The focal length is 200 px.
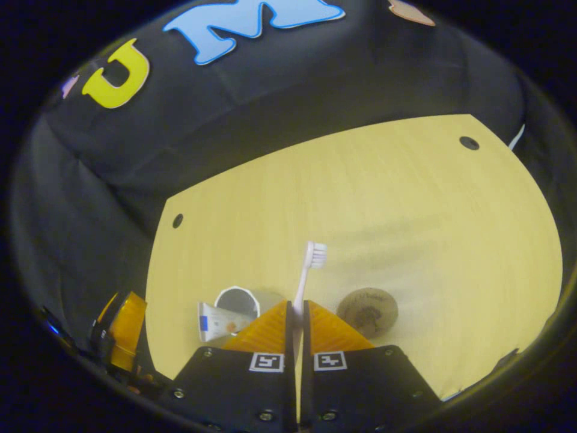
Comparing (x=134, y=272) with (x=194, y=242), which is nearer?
(x=194, y=242)

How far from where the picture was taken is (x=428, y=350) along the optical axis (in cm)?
15.2

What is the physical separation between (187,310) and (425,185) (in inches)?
22.35

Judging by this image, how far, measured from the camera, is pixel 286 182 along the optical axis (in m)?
0.453

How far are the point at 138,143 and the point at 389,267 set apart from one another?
808 mm

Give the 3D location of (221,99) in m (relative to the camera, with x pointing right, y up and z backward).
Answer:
(-0.169, 0.342, -0.401)

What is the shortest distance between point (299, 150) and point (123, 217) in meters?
0.992

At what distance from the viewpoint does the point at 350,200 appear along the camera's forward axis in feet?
1.162

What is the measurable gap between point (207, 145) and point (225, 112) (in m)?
0.145

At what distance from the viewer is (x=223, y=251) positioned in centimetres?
40.2

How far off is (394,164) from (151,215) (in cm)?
110.2

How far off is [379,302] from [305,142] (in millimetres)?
477

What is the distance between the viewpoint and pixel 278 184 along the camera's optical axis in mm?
459

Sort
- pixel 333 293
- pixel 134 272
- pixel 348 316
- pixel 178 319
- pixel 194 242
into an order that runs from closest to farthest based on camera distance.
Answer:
pixel 348 316
pixel 333 293
pixel 178 319
pixel 194 242
pixel 134 272

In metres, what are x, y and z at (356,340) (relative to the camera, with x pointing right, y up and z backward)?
(0.036, -0.073, -0.080)

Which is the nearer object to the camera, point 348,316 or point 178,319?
point 348,316

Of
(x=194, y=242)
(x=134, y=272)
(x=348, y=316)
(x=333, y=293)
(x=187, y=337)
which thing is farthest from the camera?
(x=134, y=272)

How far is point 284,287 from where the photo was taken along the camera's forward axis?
0.296m

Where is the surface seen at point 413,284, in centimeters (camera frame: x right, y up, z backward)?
(17.6, -10.3, -22.1)

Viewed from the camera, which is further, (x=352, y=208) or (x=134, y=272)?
(x=134, y=272)

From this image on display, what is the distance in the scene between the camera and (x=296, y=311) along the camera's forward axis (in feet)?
0.422

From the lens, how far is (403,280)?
0.231 m

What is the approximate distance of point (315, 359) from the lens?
6.1 centimetres
